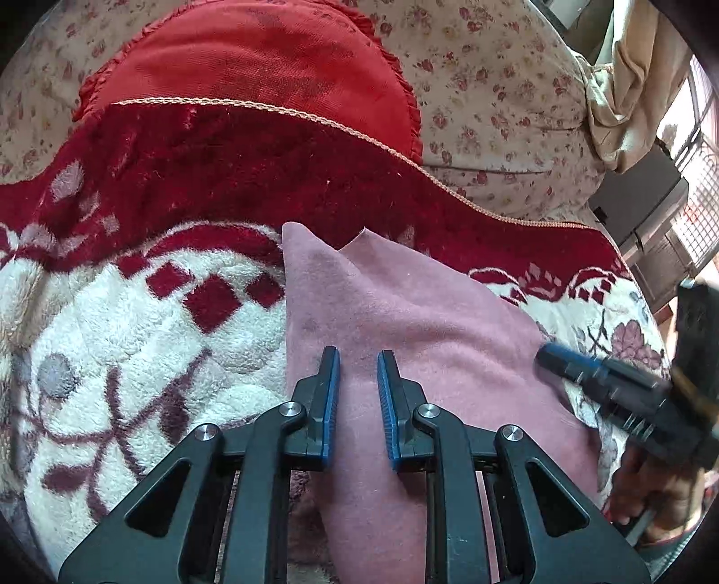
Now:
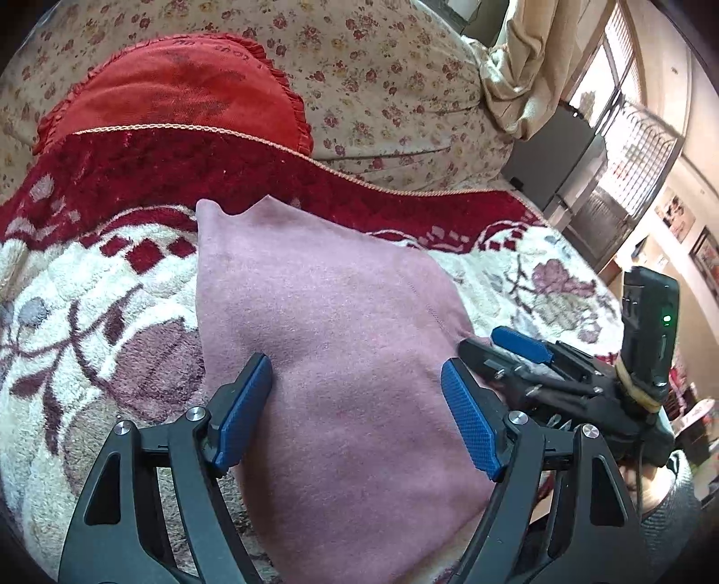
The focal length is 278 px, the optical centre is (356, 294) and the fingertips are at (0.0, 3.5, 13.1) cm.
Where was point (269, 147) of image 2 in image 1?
[383, 152]
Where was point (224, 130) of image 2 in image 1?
[327, 120]
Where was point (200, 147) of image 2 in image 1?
[293, 141]
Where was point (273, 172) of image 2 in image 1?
[388, 189]
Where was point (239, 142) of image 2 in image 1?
[347, 140]
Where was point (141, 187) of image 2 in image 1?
[207, 191]
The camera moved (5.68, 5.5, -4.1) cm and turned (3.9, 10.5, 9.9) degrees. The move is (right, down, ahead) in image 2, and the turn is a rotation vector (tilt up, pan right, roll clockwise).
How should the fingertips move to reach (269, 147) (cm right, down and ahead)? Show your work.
Match in image 1: (383, 152)
Lens distortion: too large to triangulate
Depth by eye ≈ 25.7 cm
Right of the camera ≈ -9.2 cm
Down from the camera ≈ -15.7 cm
Offset = (right, down, depth) - fingertips = (-9.2, -15.7, 25.7) - (0.0, 3.5, 13.1) = (-9.2, -19.2, 12.6) cm
Between the fingers? no
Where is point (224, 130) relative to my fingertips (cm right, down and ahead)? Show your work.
Match in image 1: (327, 120)
Lens distortion: too large to triangulate
Depth by eye ≈ 22.3 cm
Right of the camera ≈ -13.3 cm
Down from the camera ≈ -16.6 cm
Offset = (right, down, depth) - fingertips = (-13.3, -16.6, 22.3) - (0.0, 3.5, 13.1) = (-13.3, -20.1, 9.2) cm
Between the fingers? no
